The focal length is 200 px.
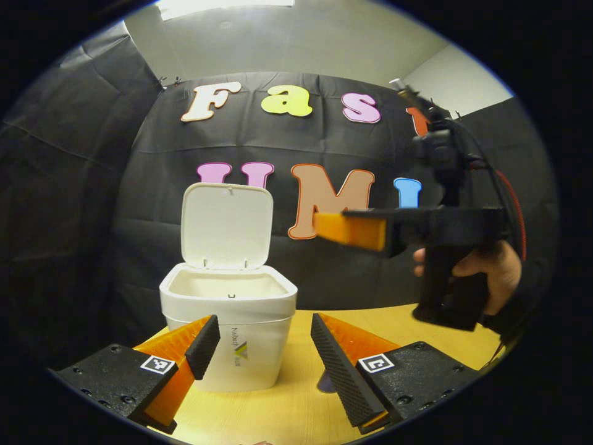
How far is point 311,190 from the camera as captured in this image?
0.677 metres

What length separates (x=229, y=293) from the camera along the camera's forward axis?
0.385 m

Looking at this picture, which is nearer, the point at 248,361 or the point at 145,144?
the point at 248,361

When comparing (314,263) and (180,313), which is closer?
(180,313)

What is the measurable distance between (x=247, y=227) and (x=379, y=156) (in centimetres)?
64.2

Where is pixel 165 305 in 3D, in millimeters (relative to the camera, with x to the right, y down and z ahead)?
(-163, 123, 189)

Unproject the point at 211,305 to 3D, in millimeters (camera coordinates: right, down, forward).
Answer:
(-99, 114, 200)

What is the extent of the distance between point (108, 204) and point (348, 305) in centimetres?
114.0

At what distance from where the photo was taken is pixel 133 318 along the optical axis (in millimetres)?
588

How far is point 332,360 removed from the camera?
83 mm

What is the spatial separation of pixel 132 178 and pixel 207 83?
706 mm

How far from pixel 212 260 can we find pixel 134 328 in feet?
2.734

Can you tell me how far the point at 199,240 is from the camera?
1.149ft

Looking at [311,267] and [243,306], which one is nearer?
[243,306]

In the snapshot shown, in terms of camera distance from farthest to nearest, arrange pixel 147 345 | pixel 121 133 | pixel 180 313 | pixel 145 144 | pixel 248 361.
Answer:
1. pixel 145 144
2. pixel 121 133
3. pixel 248 361
4. pixel 180 313
5. pixel 147 345

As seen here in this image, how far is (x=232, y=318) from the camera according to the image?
20.9 cm

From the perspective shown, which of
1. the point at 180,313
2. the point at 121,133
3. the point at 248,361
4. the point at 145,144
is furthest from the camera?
the point at 145,144

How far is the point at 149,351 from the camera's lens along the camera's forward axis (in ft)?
0.195

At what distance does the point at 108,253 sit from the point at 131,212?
246mm

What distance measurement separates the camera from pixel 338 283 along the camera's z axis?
723mm

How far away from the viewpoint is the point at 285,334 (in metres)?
0.253

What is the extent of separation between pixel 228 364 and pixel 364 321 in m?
0.558

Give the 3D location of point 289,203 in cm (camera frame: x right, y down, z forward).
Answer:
(-2.4, -7.6, 69.1)
